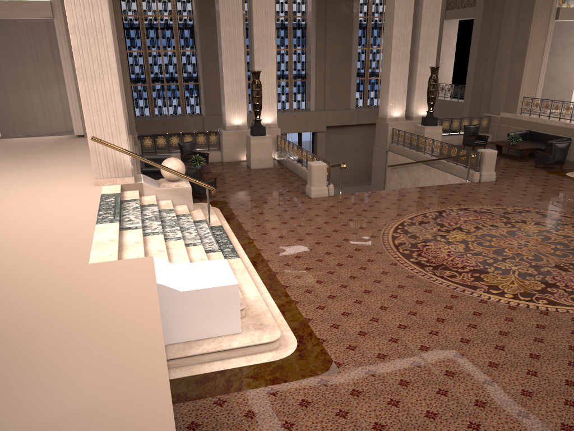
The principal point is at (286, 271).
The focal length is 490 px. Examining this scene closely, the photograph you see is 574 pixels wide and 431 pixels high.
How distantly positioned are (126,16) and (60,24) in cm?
756

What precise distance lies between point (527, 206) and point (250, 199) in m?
6.44

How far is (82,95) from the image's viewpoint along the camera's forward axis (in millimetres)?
8874

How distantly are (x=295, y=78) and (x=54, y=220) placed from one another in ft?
59.8

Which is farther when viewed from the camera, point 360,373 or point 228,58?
point 228,58

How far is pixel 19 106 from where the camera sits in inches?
810

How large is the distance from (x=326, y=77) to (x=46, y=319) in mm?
21035

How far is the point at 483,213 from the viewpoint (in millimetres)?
10873

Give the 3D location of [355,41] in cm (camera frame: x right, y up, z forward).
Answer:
(315, 1068, 2285)

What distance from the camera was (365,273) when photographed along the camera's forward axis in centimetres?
802

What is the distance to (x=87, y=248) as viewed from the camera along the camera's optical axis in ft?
21.2

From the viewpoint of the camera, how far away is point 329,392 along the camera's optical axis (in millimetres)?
5224

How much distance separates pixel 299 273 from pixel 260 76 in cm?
1003

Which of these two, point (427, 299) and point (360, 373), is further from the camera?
point (427, 299)

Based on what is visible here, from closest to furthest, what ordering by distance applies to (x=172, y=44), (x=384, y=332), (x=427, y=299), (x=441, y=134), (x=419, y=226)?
(x=384, y=332) → (x=427, y=299) → (x=419, y=226) → (x=441, y=134) → (x=172, y=44)

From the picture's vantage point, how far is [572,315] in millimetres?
6676

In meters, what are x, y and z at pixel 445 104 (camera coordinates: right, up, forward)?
(7.19, 7.58, 22.35)

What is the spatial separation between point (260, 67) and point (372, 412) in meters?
13.4

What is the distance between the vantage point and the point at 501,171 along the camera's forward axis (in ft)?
47.7

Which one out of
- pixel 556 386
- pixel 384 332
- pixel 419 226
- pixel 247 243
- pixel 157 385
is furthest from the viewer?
pixel 419 226

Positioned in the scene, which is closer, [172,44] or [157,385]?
[157,385]

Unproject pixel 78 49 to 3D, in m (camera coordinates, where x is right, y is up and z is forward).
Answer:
(-3.62, 3.88, 8.59)

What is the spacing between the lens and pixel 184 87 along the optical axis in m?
22.1
